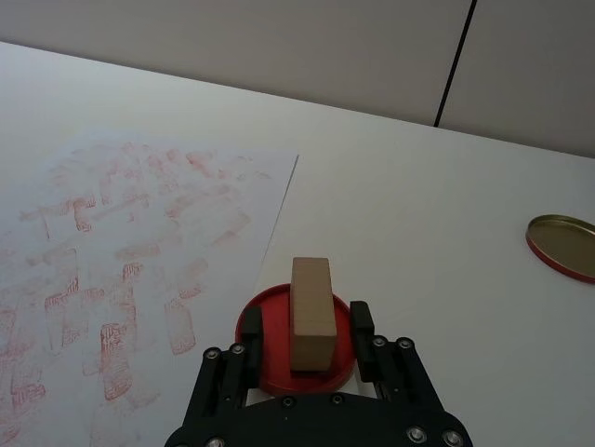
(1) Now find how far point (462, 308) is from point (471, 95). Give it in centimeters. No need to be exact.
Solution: The segment joining point (471, 95) and point (462, 308) has a length of 29 centimeters.
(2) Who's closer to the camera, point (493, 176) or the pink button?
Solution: There isn't a pink button in this view.
